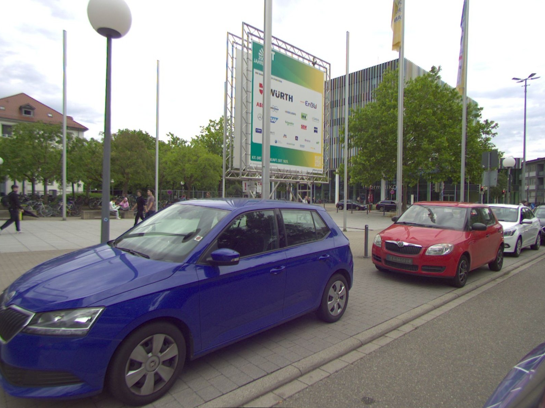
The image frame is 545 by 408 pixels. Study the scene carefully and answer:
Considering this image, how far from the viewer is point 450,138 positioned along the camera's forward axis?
83.1ft

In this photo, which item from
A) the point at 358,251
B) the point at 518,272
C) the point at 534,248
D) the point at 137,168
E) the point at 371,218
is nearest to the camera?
the point at 518,272

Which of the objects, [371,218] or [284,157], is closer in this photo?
[284,157]

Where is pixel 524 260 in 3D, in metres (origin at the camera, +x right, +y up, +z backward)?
(6.68, -1.45, -9.40)

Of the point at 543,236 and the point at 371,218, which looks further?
the point at 371,218

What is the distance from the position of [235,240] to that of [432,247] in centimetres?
389

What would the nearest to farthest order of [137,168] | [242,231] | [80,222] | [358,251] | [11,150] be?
[242,231], [358,251], [80,222], [11,150], [137,168]

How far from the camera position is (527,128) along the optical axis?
3754cm

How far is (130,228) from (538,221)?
13.0 m

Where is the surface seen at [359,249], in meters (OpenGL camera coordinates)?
(2.50, -1.27, -9.94)

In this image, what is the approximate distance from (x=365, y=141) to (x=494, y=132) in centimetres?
847

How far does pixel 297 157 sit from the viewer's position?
9452 millimetres

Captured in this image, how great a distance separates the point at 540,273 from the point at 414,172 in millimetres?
19862

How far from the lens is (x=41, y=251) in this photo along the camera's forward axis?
7862 millimetres

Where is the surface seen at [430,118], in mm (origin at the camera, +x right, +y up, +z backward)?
(11092, 5804, -24476)

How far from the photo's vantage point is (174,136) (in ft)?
193

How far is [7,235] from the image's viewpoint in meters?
10.9

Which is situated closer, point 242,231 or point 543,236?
point 242,231

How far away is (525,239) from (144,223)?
36.5 ft

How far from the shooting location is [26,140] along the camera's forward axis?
19985mm

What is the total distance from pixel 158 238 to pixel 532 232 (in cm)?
1166

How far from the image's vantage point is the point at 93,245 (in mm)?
3326

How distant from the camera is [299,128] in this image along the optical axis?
9468 millimetres
